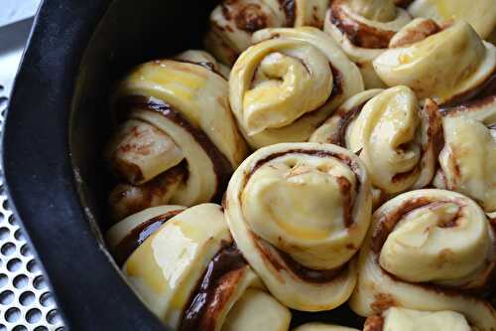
width (the spiral dough swirl located at <301, 221>) (m)	0.061
the chocolate swirl roll located at <200, 275> real-world length (m)	0.074
distance between the spiral dough swirl located at <301, 221> and the chocolate swirl roll located at <200, 275> (m)	0.041
